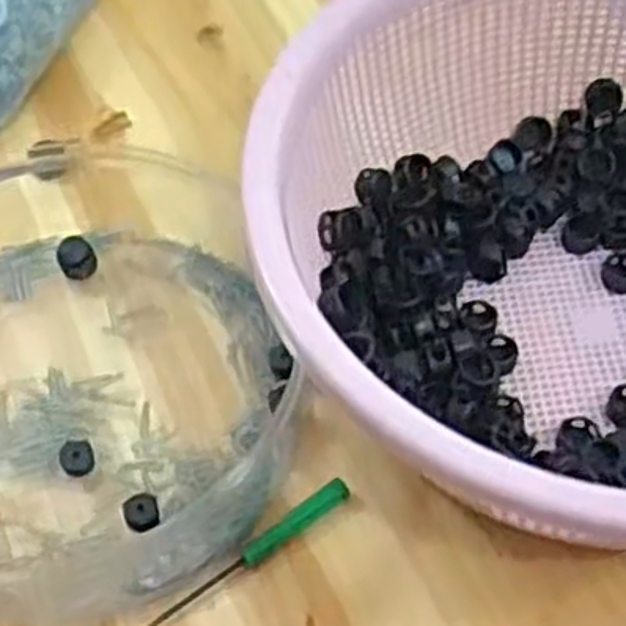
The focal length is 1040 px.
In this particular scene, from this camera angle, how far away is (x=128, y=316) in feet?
1.540

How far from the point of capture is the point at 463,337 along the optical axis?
0.433 metres

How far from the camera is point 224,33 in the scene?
1.924 feet

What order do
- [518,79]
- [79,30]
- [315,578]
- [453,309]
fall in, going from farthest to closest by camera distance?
1. [79,30]
2. [518,79]
3. [453,309]
4. [315,578]

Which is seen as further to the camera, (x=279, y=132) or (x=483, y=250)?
(x=483, y=250)

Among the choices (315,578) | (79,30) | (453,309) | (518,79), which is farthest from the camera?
(79,30)

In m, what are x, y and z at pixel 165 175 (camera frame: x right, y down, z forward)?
(-0.073, -0.067, 0.528)

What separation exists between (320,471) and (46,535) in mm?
110

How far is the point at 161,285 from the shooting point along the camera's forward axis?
479 mm

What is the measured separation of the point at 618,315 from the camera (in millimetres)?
454

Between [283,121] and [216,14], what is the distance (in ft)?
0.729

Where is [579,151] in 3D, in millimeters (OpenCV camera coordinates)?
(125, -75, 491)

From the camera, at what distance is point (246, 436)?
424 mm

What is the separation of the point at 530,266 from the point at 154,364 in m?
0.173

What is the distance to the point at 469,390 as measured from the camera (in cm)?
41.3

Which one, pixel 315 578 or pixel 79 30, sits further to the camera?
pixel 79 30

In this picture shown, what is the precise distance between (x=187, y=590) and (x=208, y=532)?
0.023 m

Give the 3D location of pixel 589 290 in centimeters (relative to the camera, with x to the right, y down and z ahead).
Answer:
(12.4, -1.0, 46.4)

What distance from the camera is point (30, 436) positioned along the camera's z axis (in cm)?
43.2

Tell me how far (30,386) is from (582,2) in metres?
0.326

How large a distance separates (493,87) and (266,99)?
0.524ft

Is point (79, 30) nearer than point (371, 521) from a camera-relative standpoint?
No

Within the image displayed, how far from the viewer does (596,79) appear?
509 millimetres
